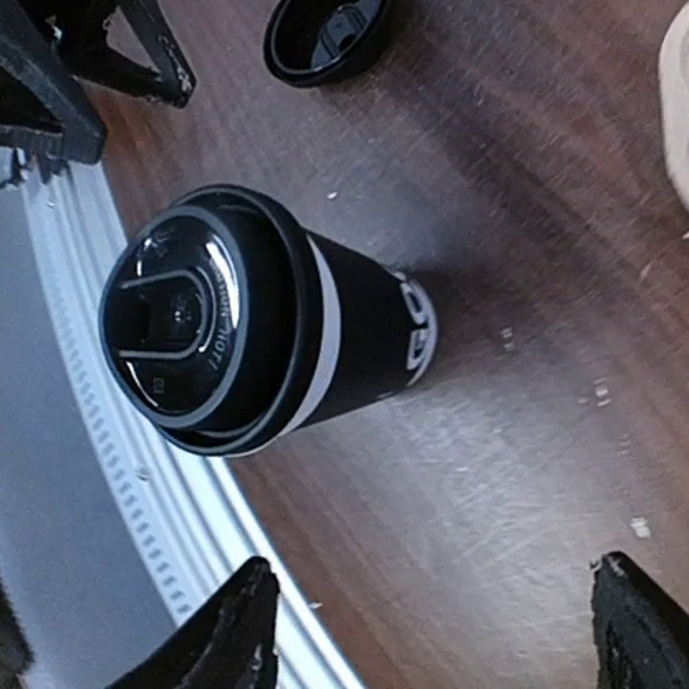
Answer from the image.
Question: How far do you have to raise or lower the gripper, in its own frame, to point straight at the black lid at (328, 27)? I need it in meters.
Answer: Move the gripper 0.11 m up.

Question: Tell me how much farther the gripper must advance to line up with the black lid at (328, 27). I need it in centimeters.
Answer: About 27 cm, forward only.

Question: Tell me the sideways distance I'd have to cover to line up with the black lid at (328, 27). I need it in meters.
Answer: 0.06 m to the left, roughly.

